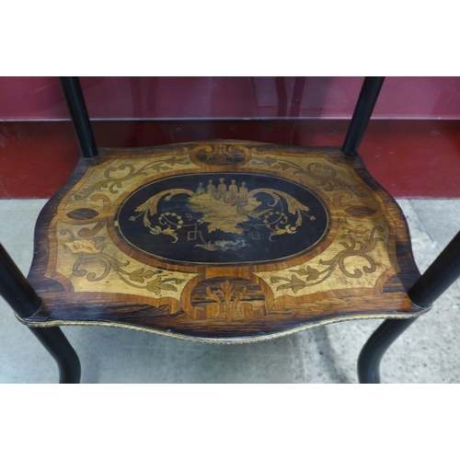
How broad is the ebonised turned leg near x=379, y=349 (cm)? Answer in JSON.
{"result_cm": 3.5}
The vertical black support post near x=79, y=115 — how wide is it in reality (cm)? Answer in JSON.
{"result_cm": 3.1}
Along whichever side is longest, how long is the marquetry inlaid tabletop (cm)? Answer in JSON.
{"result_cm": 59.8}
